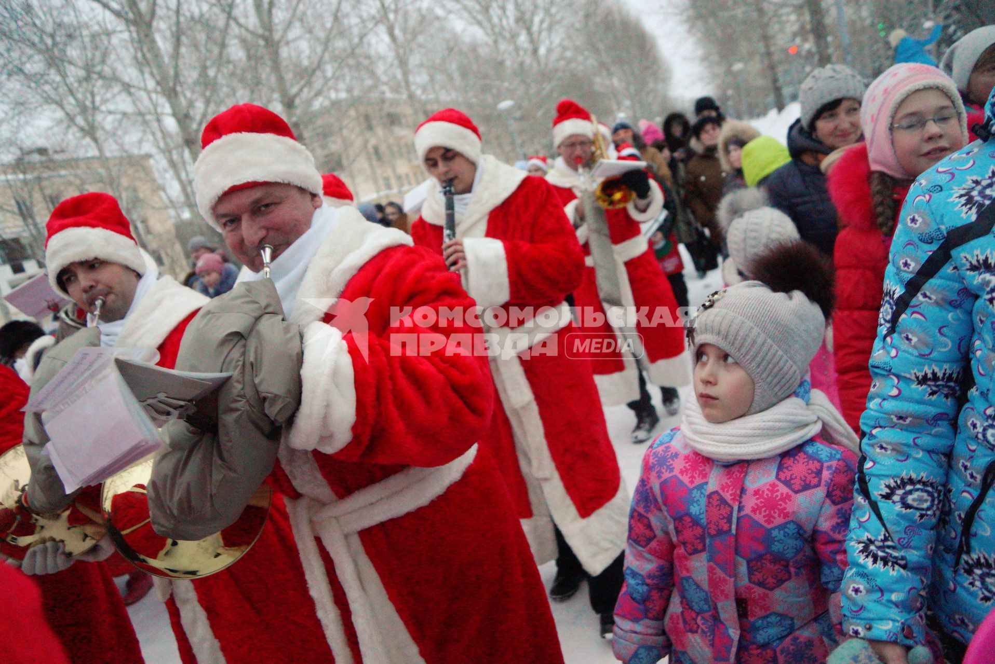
Input: Would a ruler show the brass instrument @ x=166, y=549 as wider than 0.1 meters?
(A) No
(B) Yes
Output: (B)
Input: Is the red santa hat with white trim @ x=249, y=156's width under 0.52 meters?
(A) Yes
(B) No
Output: (A)
Input: The brass instrument @ x=166, y=549: how long?
(A) 0.3 meters
(B) 0.6 meters
Output: (B)
